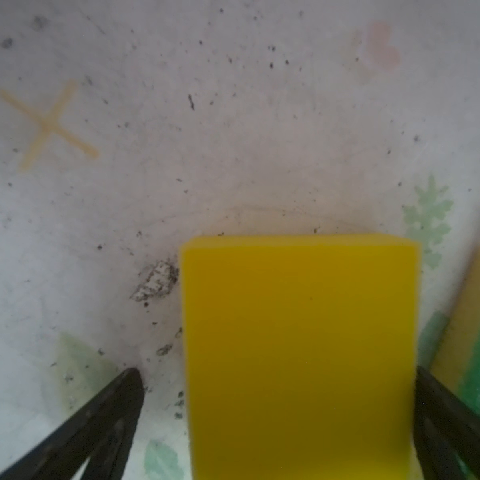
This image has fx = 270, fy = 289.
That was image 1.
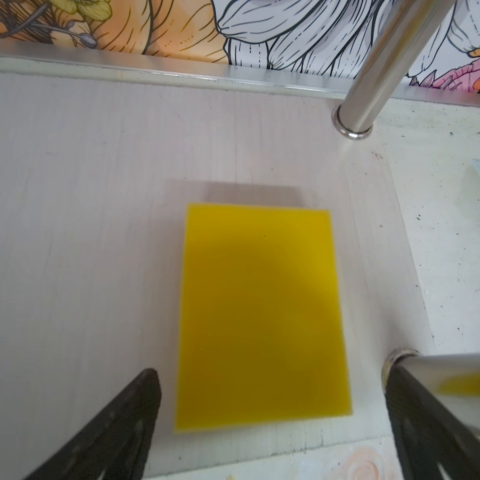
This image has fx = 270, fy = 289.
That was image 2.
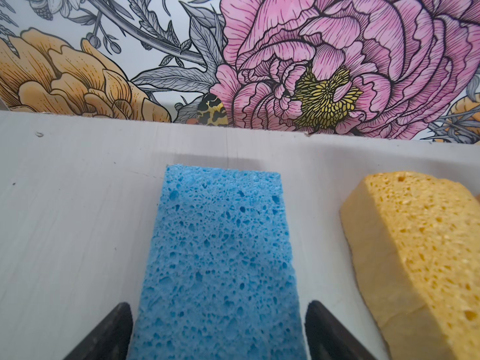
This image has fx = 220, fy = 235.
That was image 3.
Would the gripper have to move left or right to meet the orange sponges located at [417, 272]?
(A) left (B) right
B
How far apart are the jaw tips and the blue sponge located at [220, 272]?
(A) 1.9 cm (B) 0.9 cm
A
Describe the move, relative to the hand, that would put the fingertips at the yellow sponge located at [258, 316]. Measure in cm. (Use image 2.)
Left by 0.6 cm, up by 0.6 cm, forward by 2.6 cm.
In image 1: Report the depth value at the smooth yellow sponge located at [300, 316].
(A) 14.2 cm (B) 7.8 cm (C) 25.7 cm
B
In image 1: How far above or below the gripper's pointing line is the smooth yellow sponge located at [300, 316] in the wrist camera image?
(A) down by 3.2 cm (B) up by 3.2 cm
B
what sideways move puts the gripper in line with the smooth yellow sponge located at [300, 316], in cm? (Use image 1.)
Right by 0.8 cm.
